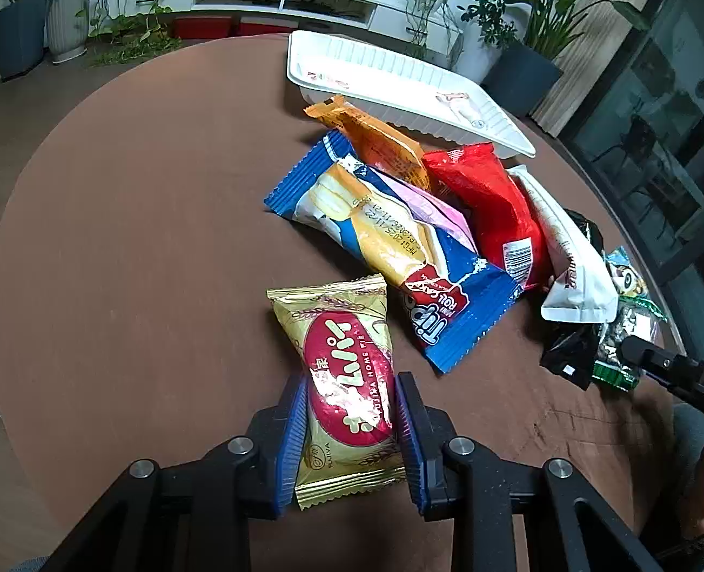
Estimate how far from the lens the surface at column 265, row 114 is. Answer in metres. About 0.27 metres from the camera.
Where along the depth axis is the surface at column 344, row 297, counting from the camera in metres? Its depth is about 0.14 metres.
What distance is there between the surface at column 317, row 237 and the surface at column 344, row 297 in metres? Somewhere around 0.08 metres.
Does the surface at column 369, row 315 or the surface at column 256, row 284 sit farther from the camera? The surface at column 256, row 284.
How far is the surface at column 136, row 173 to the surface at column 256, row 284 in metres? Straight line: 0.13 metres.
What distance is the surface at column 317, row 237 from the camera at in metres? Maybe 0.21 metres.
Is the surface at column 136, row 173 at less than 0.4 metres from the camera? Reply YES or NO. YES
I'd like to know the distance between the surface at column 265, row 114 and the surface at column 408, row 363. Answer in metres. Around 0.24 metres.
